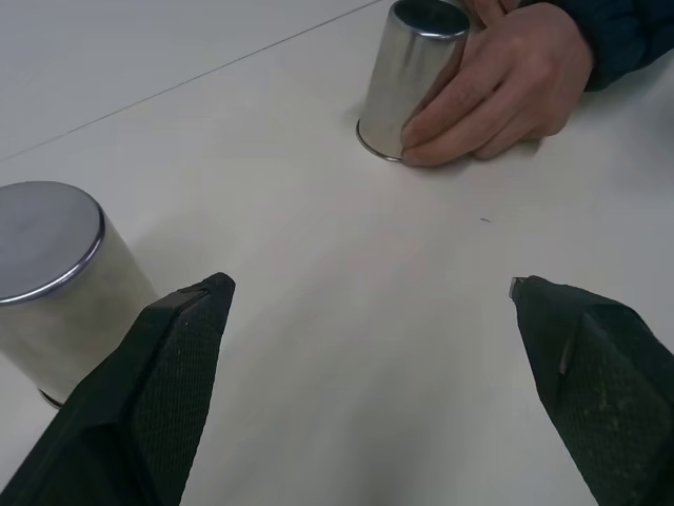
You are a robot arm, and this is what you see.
(1) Does the camera see point (84, 305) from a shorter distance than point (631, 55)?
[A] Yes [B] No
Solution: A
(2) Point (586, 373) to point (103, 264), how far?
[A] 32 mm [B] 132 mm [C] 82 mm [D] 51 mm
Solution: B
(3) Assess if point (641, 40) is at a larger distance from the camera than point (586, 373).
[A] No [B] Yes
Solution: B
(4) What's the length of the vector from point (641, 40) to point (546, 33)?
[A] 58 mm [B] 87 mm
Solution: B
(5) Distance from point (631, 55) to point (207, 286)?
[A] 322 mm [B] 659 mm [C] 461 mm [D] 942 mm
Solution: A
(6) I'd like the distance from the camera to point (207, 286).
[A] 131 mm [B] 92 mm
Solution: B
